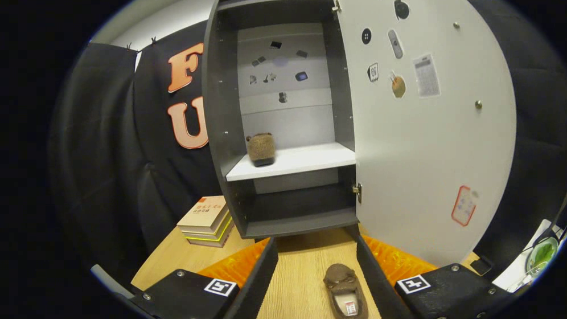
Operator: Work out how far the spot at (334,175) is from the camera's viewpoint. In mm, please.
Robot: 681
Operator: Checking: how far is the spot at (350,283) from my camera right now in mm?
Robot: 290
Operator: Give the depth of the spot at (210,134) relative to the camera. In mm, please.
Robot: 389
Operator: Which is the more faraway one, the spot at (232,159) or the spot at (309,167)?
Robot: spot at (232,159)
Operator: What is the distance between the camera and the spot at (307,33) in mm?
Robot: 574
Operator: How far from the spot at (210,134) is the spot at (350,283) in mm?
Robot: 476
